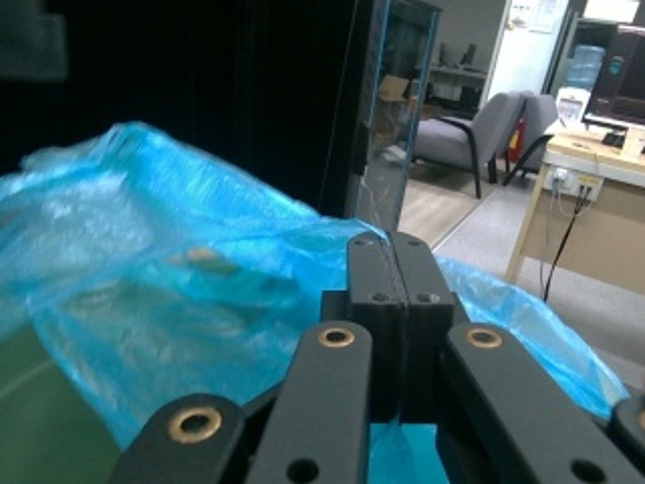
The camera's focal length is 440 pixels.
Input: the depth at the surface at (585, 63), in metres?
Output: 3.919m from the camera.
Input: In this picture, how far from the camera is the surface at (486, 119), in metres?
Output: That's 3.071m.
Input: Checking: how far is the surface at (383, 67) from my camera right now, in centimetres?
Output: Close to 151.7cm.
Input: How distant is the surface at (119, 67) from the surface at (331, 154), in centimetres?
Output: Best guess: 64.4cm.
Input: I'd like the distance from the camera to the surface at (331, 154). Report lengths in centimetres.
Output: It's about 144.3cm away.
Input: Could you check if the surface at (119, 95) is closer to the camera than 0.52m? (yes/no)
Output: no
